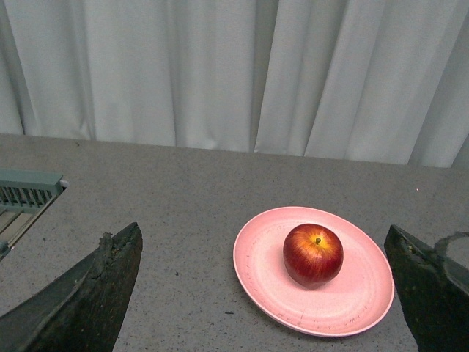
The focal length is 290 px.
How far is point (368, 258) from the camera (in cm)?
44.3
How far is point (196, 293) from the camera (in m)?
0.39
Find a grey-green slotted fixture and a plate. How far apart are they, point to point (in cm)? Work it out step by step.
Grey-green slotted fixture: at (26, 193), depth ≈ 58.2 cm
Plate: at (256, 265), depth ≈ 42.8 cm
Offset across the image ≈ 46.1 cm
Depth offset = 58.2 - 42.8 = 15.4 cm
Distance = √(offset across the image² + depth offset²) = √(46.1² + 15.4²) = 48.6 cm
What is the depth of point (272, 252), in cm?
45.0
